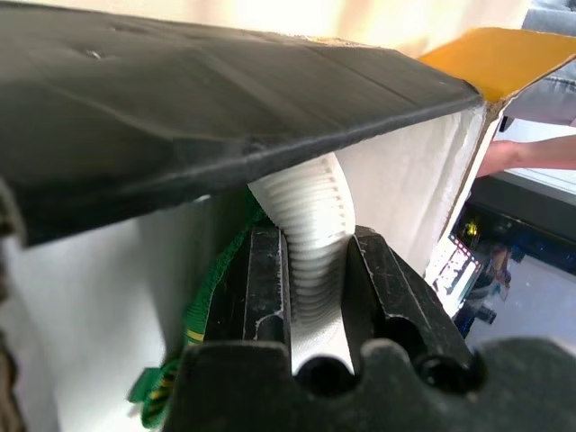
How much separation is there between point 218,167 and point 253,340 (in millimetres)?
32

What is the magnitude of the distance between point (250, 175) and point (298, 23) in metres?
0.10

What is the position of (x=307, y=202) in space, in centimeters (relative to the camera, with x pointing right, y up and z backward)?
(0.5, 0.3, -8.0)

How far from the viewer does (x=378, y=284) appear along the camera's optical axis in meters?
0.07

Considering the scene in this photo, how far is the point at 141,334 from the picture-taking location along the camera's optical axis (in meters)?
0.12

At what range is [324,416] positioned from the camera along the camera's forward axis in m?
0.05

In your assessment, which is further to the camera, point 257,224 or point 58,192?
point 257,224

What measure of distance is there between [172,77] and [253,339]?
53 millimetres

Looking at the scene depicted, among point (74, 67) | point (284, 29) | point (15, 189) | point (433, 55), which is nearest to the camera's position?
point (15, 189)

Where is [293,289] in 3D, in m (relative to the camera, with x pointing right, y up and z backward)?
(0.002, -0.017, -0.086)

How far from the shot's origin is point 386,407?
0.05 m

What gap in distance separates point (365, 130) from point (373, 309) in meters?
0.03

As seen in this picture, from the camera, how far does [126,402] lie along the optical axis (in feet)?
0.43

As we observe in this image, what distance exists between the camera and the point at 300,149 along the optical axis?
64mm

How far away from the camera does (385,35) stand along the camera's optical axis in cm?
18.3

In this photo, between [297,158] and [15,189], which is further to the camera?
[297,158]

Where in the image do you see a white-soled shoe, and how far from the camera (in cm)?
(310,244), 8.1 cm

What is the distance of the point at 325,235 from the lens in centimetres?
8.1
